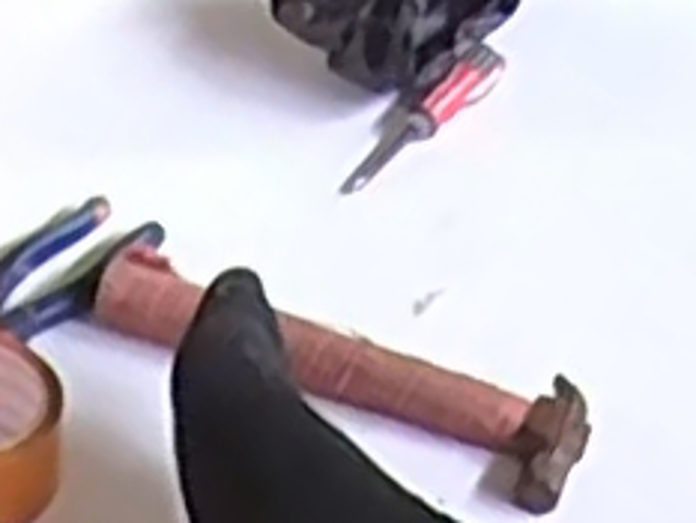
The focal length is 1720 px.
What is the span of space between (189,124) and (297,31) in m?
0.10

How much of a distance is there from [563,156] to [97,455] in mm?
364

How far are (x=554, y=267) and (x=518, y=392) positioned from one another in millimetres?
93

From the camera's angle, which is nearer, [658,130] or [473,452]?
[473,452]

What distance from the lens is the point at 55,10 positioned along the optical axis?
1.10 meters

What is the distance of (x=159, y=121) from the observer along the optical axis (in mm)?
1069

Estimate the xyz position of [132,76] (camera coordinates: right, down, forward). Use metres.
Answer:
(-0.136, -0.117, 1.084)

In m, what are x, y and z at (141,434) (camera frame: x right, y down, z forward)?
(-0.102, 0.086, 0.855)

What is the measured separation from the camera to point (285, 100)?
1088 millimetres

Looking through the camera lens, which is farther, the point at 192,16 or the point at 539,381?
the point at 192,16

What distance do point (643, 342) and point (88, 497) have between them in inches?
12.18

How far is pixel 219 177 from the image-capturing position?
1.04 metres

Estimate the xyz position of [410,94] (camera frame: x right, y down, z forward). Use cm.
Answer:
(3.9, -10.4, 106.9)

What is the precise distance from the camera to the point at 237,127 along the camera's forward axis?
107.0cm

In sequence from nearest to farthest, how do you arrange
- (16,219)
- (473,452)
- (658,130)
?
(473,452), (16,219), (658,130)

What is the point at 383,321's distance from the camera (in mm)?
970

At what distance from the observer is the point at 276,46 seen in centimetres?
110.3

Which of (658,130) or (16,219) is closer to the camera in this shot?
(16,219)

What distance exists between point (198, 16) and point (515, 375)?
0.36 meters

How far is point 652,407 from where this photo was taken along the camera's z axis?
2.937 ft

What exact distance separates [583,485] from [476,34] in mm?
373

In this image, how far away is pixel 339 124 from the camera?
1067 mm

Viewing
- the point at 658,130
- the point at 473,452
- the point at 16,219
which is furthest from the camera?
the point at 658,130
